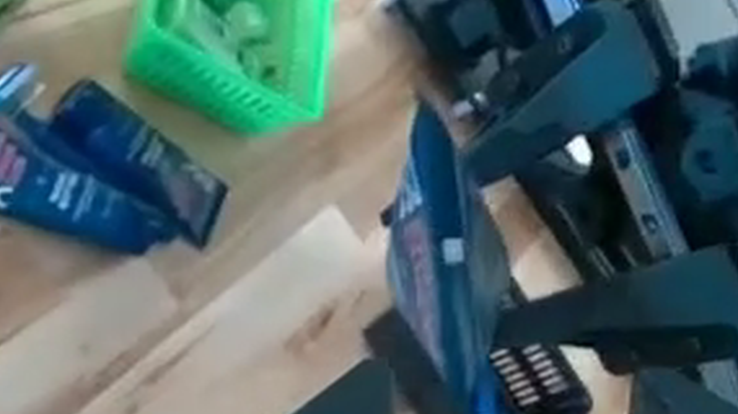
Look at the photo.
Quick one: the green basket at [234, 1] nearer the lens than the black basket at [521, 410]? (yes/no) yes
